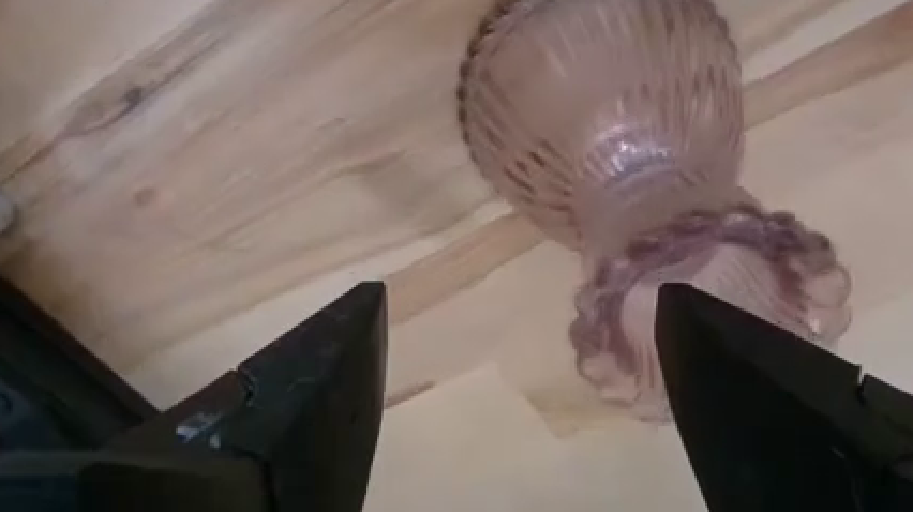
- Please estimate how far the candle stick holder located at column 635, row 153 lies ahead of the gripper tips along its pointing axis. Give it in cm. Don't use digits.
- Four centimetres.
